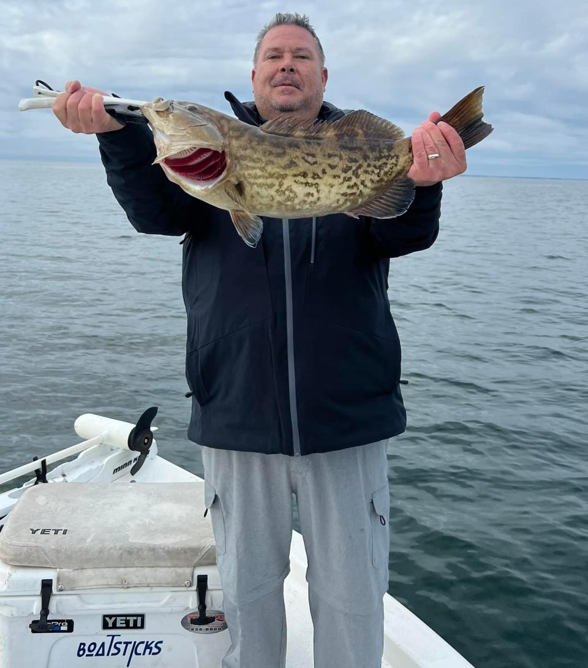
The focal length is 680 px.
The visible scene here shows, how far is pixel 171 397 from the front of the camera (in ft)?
35.6

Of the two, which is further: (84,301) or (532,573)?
(84,301)

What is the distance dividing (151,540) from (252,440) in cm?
91

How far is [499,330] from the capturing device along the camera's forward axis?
15078 millimetres

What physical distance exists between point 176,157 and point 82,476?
3855mm

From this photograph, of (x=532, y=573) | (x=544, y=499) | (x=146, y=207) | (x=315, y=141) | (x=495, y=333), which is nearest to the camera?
(x=315, y=141)

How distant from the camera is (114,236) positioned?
105ft

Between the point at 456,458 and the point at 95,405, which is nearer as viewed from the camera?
the point at 456,458

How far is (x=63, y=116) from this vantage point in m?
2.52

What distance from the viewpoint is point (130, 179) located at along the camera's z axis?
285 cm

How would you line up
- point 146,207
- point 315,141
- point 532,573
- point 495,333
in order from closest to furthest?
point 315,141
point 146,207
point 532,573
point 495,333

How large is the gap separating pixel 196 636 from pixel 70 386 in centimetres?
840

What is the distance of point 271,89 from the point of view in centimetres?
320

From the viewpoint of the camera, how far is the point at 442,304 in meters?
17.8

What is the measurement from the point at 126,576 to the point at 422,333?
12.0 metres

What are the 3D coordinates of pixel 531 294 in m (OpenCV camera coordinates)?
(6.76, -1.12, 19.28)

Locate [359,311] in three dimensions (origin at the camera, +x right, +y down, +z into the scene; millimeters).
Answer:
(301, -103, 3131)

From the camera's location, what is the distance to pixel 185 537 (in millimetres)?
3572

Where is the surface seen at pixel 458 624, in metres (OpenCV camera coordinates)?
(1.41, 2.49, 5.83)

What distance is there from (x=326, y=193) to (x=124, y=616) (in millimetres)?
2389

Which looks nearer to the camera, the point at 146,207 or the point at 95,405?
the point at 146,207

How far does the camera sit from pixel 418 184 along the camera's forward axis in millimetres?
2662

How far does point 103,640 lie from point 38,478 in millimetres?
1697
